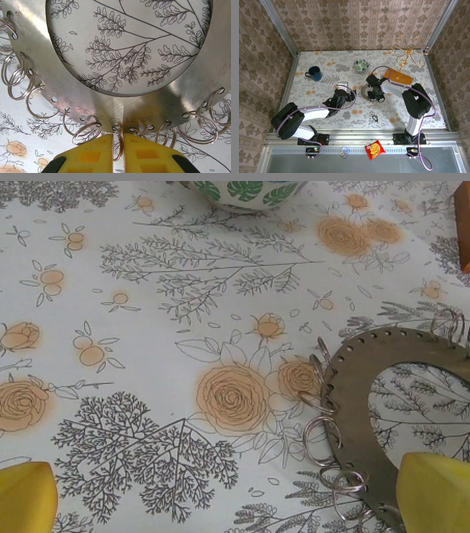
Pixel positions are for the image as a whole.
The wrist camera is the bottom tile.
> Farther one, the spot at pixel (x=21, y=477) or the disc located at (x=360, y=391)?
Seen from the camera, of the spot at pixel (x=21, y=477) and the disc located at (x=360, y=391) the further one is the disc located at (x=360, y=391).
> camera to the spot at pixel (x=83, y=267) longer than camera to the spot at pixel (x=146, y=425)?
Yes.
> From where this photo was taken, how far away is the spot at pixel (x=468, y=418)? Use cm.
From where the picture was taken, the spot at pixel (x=468, y=418) is about 24.2 cm away.
> If I'm looking through this camera, how far away is the spot at pixel (x=412, y=450)? Use cm.
The depth of the spot at pixel (x=412, y=450) is 22.3 cm.
